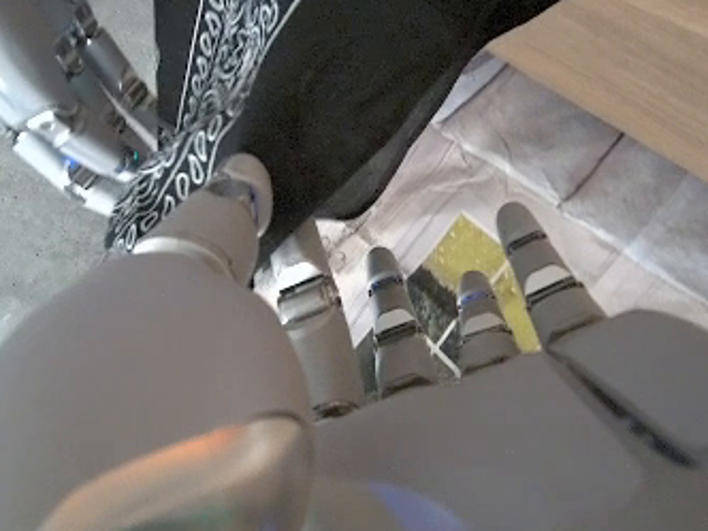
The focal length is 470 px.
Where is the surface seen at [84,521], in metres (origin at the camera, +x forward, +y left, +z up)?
(0.043, 0.025, -0.022)

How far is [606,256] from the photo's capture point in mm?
461

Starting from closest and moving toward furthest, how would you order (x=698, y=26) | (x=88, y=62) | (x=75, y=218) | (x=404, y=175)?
(x=88, y=62), (x=698, y=26), (x=404, y=175), (x=75, y=218)

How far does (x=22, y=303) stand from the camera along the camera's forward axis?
3.203 ft

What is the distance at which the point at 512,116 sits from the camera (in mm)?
559

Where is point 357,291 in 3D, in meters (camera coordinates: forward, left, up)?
(0.576, -0.003, -0.029)

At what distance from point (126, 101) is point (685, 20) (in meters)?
0.356

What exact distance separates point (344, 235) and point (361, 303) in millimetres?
96

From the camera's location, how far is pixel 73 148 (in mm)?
225

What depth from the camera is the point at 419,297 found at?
537 millimetres

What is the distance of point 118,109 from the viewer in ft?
0.919

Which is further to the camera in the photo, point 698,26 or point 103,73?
point 698,26

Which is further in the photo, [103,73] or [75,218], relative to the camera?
[75,218]

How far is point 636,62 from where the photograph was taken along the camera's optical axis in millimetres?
385

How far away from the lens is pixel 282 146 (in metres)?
0.127

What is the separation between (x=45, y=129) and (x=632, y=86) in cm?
43.5

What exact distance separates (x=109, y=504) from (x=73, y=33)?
275 millimetres

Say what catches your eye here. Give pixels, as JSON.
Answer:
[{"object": "bandana", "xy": [308, 7]}]
